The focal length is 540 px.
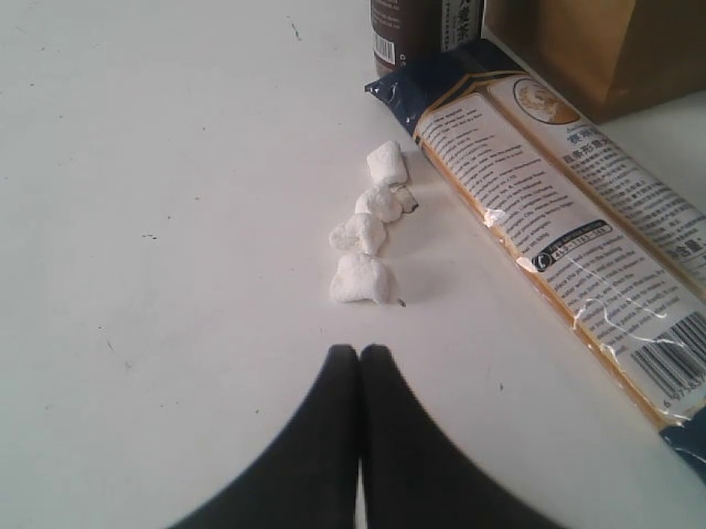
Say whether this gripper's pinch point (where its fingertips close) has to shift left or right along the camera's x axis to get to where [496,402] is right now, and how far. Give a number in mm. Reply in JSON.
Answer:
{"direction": "right", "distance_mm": 60}

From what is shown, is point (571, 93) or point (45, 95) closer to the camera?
point (571, 93)

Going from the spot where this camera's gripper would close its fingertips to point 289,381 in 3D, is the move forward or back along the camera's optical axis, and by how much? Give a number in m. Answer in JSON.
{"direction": "forward", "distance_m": 0.126}

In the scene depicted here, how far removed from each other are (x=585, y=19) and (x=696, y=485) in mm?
240

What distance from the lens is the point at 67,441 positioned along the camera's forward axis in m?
0.237

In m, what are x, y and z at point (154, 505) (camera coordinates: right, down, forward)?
(-0.078, 0.105, 0.217)

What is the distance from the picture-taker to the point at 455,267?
279 millimetres

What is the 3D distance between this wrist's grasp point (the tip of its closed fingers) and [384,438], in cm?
4.0

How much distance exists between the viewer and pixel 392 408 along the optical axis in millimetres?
88

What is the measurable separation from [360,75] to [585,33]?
15.1 cm

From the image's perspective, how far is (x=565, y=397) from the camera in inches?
9.09

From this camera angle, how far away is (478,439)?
22.3 cm

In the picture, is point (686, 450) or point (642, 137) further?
point (642, 137)

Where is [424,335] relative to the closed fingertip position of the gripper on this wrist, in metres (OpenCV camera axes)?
(0.032, 0.013, 0.135)

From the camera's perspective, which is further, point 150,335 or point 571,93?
point 571,93

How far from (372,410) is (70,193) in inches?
12.28

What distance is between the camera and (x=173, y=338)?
26.5 centimetres

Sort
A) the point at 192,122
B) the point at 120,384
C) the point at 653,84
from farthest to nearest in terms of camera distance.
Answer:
the point at 192,122, the point at 653,84, the point at 120,384

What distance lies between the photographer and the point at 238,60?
423 millimetres

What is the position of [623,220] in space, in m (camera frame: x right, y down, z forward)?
(0.126, -0.009, 0.255)

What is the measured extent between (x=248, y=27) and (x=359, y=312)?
299mm

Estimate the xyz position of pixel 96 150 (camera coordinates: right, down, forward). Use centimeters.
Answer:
(-17.0, -5.9, 36.4)

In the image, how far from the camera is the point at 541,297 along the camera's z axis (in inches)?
10.35

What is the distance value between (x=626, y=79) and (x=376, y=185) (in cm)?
15.5

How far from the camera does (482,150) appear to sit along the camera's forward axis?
28.8cm

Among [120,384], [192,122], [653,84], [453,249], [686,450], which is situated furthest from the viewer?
[192,122]

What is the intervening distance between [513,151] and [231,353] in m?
0.176
